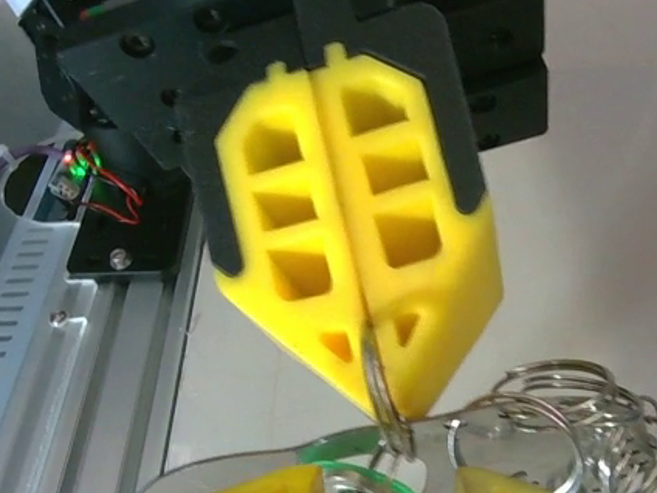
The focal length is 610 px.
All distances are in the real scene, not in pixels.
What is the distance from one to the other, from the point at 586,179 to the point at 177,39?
377 mm

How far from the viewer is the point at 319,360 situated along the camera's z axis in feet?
0.337

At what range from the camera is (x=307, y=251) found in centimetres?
10.7

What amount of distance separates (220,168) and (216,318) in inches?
10.73

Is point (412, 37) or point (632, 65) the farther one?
point (632, 65)

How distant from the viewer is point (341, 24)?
0.372ft

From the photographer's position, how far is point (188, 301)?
38.4 cm

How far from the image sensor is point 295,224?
0.373 feet

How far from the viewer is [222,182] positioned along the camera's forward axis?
112mm

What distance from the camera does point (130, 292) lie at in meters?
0.392

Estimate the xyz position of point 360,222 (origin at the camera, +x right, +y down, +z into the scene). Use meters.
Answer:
(0.006, -0.004, 0.104)

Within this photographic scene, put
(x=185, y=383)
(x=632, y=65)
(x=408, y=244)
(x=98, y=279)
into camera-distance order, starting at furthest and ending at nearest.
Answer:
(x=632, y=65) → (x=98, y=279) → (x=185, y=383) → (x=408, y=244)

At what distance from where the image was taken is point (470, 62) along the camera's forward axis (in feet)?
0.469

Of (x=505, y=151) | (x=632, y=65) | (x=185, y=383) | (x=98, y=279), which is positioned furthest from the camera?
(x=632, y=65)

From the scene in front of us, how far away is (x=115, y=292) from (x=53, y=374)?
62 millimetres

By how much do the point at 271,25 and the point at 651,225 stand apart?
14.33 inches

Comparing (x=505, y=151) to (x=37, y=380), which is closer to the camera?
(x=37, y=380)

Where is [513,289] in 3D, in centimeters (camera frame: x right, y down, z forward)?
(11.7, 2.7, 37.4)

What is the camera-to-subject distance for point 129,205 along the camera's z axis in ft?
1.389

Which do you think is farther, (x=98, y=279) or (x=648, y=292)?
(x=98, y=279)

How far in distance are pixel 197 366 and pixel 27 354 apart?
3.97 inches

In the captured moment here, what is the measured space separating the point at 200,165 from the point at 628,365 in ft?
1.000

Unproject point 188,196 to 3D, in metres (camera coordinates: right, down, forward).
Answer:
(-0.096, -0.034, 0.433)
